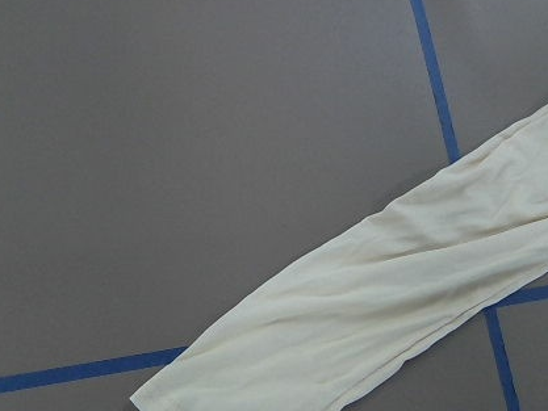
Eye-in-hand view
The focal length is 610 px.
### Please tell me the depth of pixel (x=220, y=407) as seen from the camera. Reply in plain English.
Pixel (x=220, y=407) appears at a camera distance of 0.405 meters.

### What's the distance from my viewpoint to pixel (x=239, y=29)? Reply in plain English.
The camera sees pixel (x=239, y=29) at a depth of 0.484 meters.

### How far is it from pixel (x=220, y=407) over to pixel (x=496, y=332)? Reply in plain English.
Going straight from pixel (x=220, y=407) to pixel (x=496, y=332) covers 0.209 meters.

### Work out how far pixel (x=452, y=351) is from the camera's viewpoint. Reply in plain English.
Pixel (x=452, y=351) has a depth from the camera of 0.439 meters.

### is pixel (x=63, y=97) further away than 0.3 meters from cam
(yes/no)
Yes.

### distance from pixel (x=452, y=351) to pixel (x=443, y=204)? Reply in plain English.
The segment joining pixel (x=452, y=351) and pixel (x=443, y=204) has a length of 0.109 meters.

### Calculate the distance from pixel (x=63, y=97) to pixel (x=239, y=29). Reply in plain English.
The vector from pixel (x=63, y=97) to pixel (x=239, y=29) has a length of 0.144 meters.

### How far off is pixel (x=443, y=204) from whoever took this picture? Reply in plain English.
Pixel (x=443, y=204) sits 0.463 meters from the camera.

